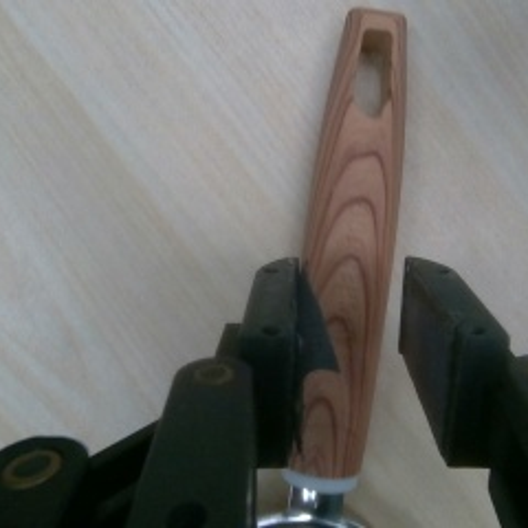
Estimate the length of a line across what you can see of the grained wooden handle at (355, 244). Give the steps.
Actual span ~ 2.3 cm
Endpoints: (306, 238), (391, 249)
Span in the image = sqrt((391 - 306)**2 + (249 - 238)**2) = 86 px
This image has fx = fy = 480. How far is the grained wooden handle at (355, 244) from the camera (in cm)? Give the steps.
Depth = focal length * actual span / span in the image = 480 * 2.3 / 86 = 12.8 cm
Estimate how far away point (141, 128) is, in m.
0.129
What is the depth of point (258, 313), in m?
0.082
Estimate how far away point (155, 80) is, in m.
0.128
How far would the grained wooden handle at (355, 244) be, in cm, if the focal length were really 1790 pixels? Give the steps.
Depth = focal length * actual span / span in the image = 1790 * 2.3 / 86 = 47.9 cm
